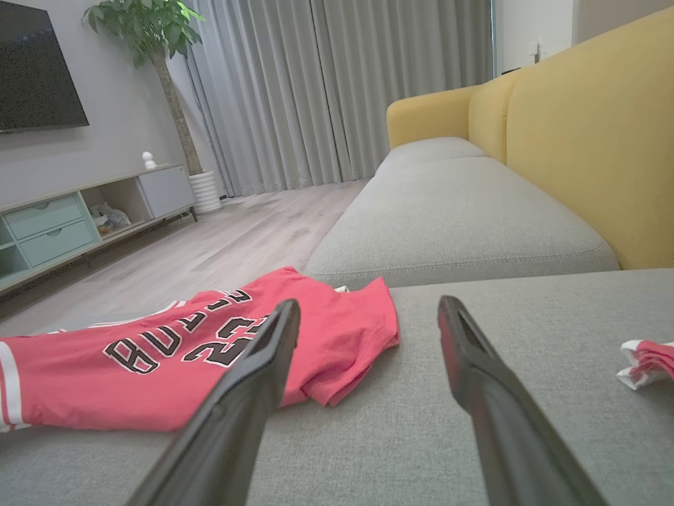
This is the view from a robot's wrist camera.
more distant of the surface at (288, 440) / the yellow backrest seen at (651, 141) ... yellow backrest seen at (651, 141)
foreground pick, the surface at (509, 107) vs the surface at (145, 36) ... surface at (509, 107)
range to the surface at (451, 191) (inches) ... 35.1
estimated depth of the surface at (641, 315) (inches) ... 11.2
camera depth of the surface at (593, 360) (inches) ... 9.5
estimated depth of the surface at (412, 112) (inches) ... 102.5
